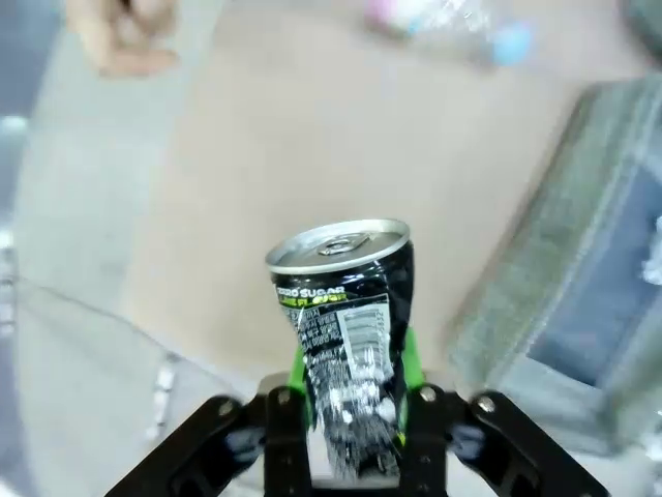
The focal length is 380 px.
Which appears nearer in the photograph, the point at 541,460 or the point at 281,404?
the point at 541,460

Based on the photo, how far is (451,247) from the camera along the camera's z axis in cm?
27.7

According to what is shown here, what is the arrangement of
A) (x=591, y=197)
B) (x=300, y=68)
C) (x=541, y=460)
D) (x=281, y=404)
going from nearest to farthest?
1. (x=541, y=460)
2. (x=281, y=404)
3. (x=591, y=197)
4. (x=300, y=68)

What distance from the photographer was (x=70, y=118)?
27.1 centimetres

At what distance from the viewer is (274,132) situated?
10.11 inches

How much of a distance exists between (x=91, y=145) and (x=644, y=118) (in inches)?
16.63

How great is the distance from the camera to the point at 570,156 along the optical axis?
231 mm

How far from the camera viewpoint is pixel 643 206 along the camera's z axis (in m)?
0.253

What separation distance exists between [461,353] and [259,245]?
6.87 inches

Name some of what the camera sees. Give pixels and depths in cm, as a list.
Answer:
- dented dark printed can (347,304): 11.2 cm

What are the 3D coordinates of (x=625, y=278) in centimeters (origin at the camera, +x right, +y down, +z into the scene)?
(26.8, 2.2, 27.3)

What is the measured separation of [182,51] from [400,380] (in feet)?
0.906

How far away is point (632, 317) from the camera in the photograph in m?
0.283

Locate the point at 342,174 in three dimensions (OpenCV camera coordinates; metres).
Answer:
(0.006, -0.057, 0.264)

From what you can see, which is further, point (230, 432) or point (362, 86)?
point (362, 86)

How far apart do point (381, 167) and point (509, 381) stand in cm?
21.4

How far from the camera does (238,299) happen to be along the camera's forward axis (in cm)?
29.6

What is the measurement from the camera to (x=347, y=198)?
27.0 centimetres
